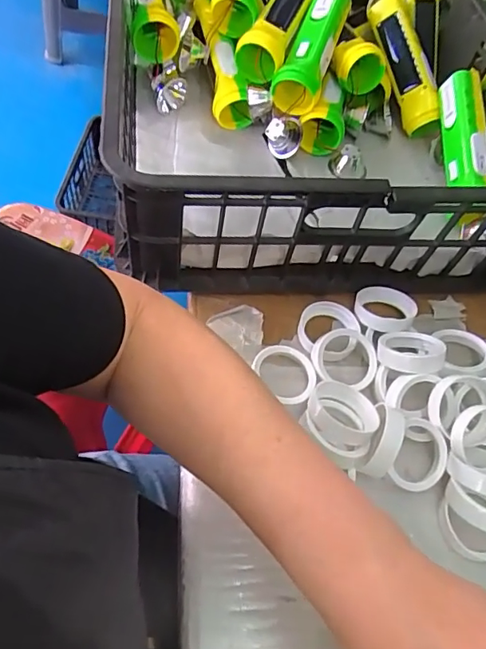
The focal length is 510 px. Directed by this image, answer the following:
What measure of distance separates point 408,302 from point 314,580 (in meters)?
0.287

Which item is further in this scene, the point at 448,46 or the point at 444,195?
the point at 448,46

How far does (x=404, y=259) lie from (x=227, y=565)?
11.20 inches

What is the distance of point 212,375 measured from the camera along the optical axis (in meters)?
0.280

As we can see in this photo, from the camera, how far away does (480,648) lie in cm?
19.0

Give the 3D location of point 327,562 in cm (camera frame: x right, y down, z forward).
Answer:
(3.6, 10.0, 21.9)

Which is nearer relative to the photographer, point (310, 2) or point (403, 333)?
point (403, 333)

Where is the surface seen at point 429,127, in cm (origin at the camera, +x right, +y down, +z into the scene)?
(19.7, -20.9, 53.0)

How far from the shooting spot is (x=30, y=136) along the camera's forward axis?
61.80 inches

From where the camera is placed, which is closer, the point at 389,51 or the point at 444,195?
the point at 444,195

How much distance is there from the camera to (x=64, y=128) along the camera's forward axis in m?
1.531

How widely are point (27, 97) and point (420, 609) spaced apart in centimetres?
167.5

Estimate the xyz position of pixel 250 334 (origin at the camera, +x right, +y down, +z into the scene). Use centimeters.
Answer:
(0.7, 0.8, 43.0)

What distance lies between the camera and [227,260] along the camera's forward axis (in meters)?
0.443

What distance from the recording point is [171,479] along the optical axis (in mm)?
537

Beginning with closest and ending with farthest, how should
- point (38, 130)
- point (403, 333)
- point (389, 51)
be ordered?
point (403, 333)
point (389, 51)
point (38, 130)

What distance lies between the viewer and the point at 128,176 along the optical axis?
1.082 ft

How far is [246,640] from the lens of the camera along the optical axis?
324 millimetres

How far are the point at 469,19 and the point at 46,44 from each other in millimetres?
1182

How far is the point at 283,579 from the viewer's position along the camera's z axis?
0.341m

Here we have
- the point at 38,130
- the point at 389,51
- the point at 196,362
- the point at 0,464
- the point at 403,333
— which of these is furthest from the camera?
the point at 38,130

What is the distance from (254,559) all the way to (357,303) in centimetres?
22.5

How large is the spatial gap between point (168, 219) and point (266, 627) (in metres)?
0.281
